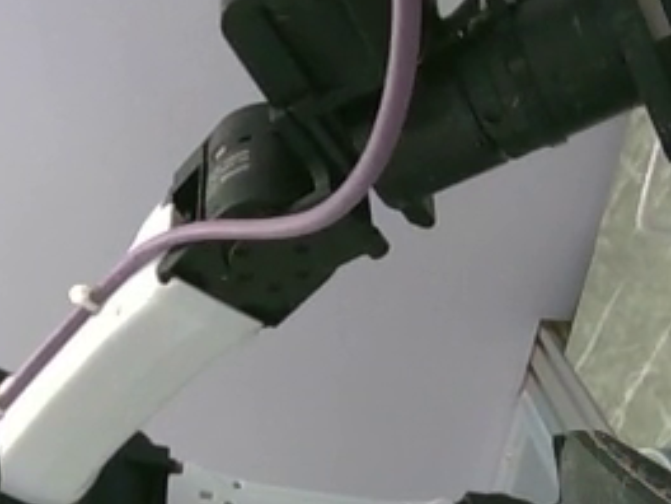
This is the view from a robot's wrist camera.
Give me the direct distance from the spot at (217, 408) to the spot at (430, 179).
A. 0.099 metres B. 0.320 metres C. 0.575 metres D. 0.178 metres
C. 0.575 metres

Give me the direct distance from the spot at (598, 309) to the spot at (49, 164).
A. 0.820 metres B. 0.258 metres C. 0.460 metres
C. 0.460 metres

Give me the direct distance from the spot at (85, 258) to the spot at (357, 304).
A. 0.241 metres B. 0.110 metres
A. 0.241 metres

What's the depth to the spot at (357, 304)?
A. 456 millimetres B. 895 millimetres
B. 895 millimetres

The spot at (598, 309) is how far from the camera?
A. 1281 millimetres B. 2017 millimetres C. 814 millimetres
C. 814 millimetres

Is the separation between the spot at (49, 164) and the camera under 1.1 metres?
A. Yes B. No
A. Yes

